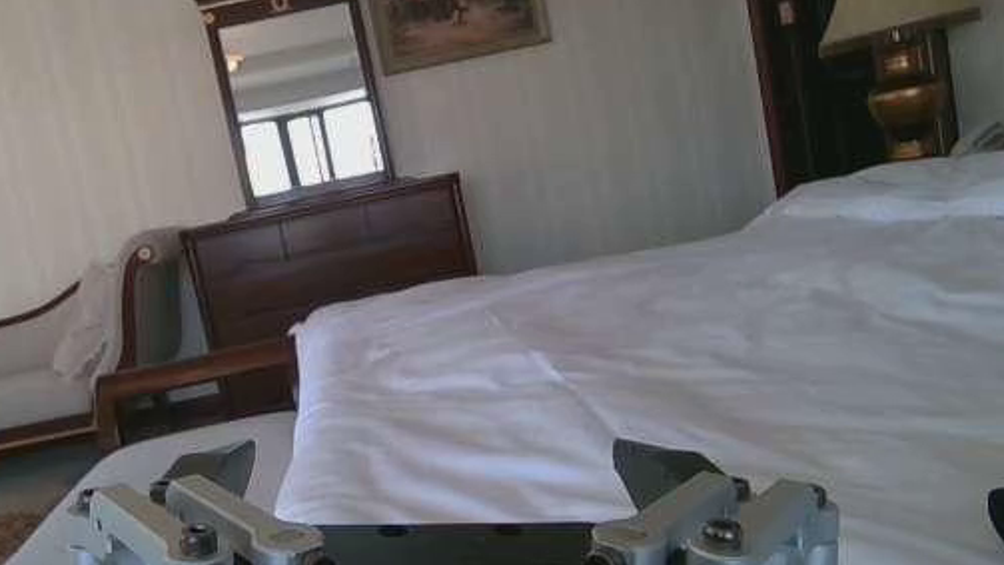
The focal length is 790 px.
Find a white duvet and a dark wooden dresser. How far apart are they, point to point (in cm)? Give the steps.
White duvet: at (839, 344), depth ≈ 77.6 cm
Dark wooden dresser: at (266, 266), depth ≈ 319.7 cm
Difference in the image plane ≈ 96.3 cm
Depth difference = 319.7 - 77.6 = 242.1 cm
Distance = √(difference in the image plane² + depth difference²) = √(96.3² + 242.1²) = 260.5 cm
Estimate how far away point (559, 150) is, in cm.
372.8
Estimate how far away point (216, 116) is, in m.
3.62
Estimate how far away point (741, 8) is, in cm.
372.6
